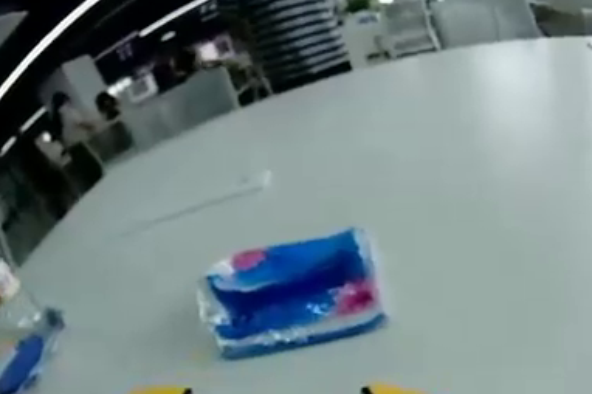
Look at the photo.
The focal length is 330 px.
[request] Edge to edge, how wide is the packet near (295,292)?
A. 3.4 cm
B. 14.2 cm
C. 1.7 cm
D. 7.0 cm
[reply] B
